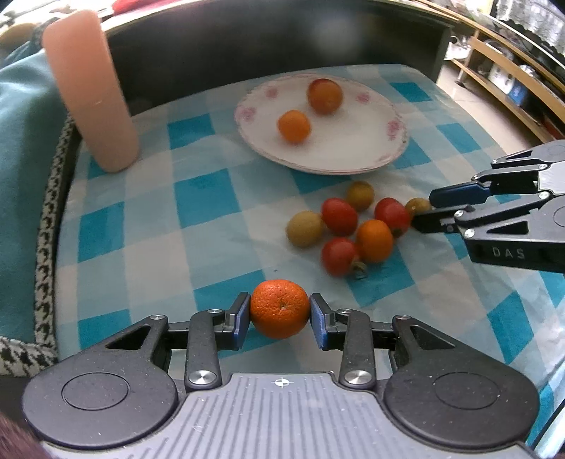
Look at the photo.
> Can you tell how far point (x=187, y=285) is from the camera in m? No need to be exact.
about 0.19 metres
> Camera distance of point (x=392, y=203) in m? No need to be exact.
about 0.20 metres
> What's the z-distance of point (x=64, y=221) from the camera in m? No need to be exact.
about 0.21 metres
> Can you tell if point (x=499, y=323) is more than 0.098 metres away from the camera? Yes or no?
yes
